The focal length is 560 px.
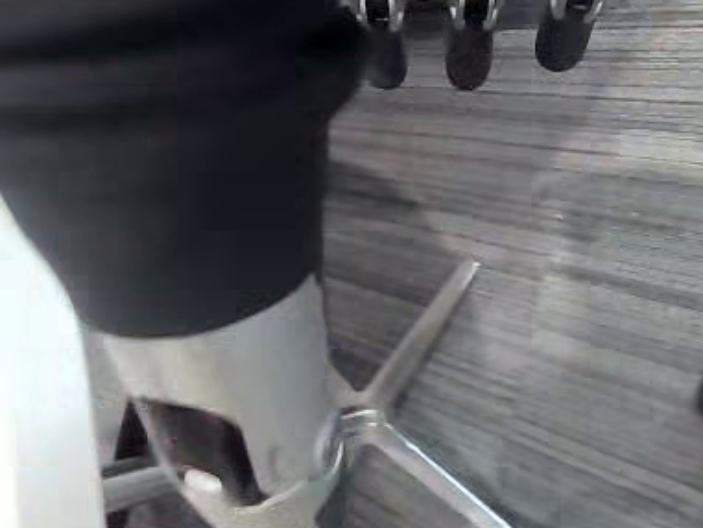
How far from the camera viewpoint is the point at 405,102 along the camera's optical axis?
783 millimetres

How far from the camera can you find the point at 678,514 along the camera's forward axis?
1.729ft

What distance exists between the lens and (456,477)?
26.56 inches

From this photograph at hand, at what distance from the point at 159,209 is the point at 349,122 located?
0.813 m

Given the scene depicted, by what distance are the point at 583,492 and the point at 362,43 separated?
2.049 feet

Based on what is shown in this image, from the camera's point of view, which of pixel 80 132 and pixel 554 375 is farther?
pixel 554 375

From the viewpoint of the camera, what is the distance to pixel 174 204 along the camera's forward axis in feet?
0.214

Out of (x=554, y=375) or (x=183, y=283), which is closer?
(x=183, y=283)

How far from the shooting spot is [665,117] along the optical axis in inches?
22.00

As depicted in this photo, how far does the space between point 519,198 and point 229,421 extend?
23.55 inches

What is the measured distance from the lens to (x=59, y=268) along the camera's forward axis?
0.252 feet

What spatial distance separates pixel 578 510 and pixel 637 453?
0.089 m

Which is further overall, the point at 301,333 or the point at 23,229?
the point at 301,333

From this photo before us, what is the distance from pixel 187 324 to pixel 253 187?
0.027 m

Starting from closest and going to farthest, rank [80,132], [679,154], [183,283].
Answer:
[80,132] < [183,283] < [679,154]

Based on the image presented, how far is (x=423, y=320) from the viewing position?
0.714 m

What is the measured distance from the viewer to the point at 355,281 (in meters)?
0.805

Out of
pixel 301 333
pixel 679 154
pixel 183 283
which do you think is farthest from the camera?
pixel 679 154

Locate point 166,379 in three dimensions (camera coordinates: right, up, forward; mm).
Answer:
(-30, -18, 95)

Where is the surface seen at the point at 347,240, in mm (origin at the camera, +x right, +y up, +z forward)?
(-5, 35, 824)

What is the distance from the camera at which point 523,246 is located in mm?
646

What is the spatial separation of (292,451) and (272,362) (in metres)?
0.030

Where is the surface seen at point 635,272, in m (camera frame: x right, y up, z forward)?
(0.298, -0.009, 0.566)
